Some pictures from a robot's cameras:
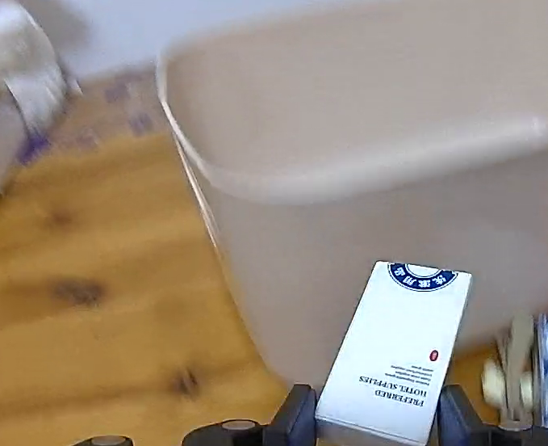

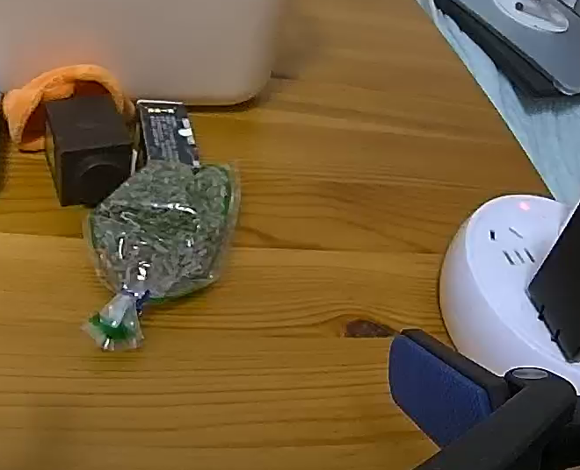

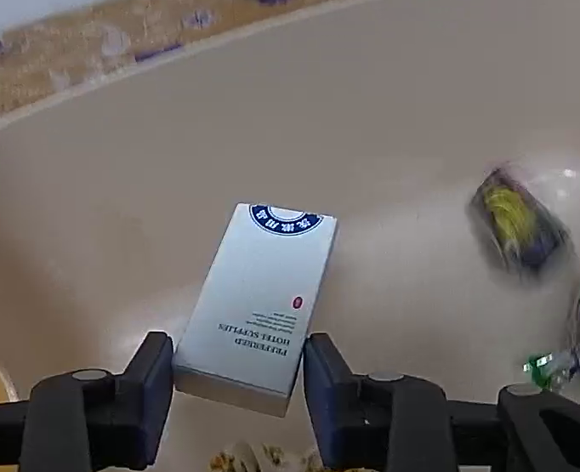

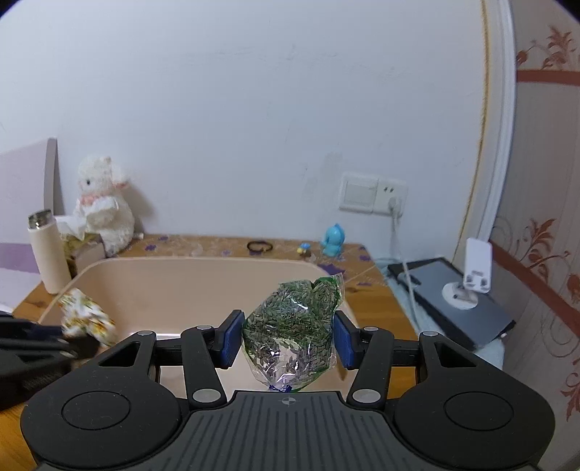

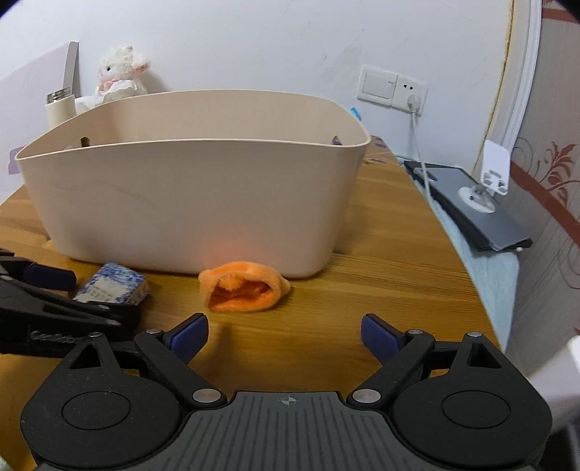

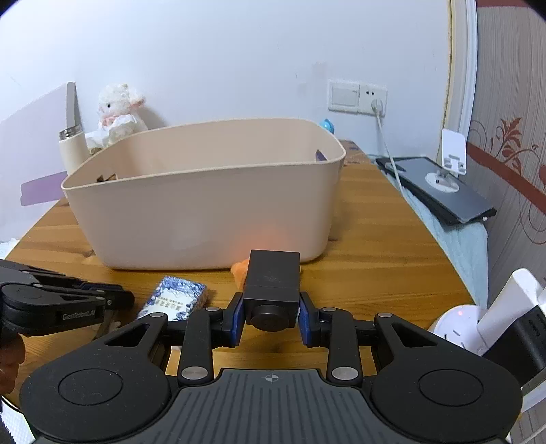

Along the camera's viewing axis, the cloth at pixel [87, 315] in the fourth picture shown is 17 centimeters out.
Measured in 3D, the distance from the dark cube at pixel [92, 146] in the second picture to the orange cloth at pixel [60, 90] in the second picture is 4 centimeters.
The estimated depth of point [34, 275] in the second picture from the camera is 25 centimeters.
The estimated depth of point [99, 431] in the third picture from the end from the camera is 4 centimeters.
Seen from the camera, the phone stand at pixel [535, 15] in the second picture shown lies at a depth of 71 centimeters.
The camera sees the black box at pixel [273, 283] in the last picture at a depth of 13 centimeters.
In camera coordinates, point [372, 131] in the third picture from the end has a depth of 57 centimeters.
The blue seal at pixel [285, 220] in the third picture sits 18 centimeters from the camera.
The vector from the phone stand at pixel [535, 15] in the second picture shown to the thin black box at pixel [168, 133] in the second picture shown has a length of 58 centimeters.
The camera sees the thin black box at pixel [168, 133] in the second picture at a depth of 30 centimeters.
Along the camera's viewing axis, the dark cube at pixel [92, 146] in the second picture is 27 centimeters out.
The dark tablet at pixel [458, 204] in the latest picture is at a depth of 47 centimeters.
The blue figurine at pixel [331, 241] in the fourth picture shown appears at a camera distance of 60 centimeters.
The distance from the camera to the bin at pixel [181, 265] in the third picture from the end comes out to 31 centimeters.
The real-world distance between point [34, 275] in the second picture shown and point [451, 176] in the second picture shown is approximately 23 centimeters.
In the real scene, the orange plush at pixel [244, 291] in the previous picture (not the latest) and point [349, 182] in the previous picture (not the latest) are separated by 10 centimeters, point to point.
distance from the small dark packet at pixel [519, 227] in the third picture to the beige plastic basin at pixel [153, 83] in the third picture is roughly 16 centimeters
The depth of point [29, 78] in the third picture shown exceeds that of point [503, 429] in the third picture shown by 34 centimeters.
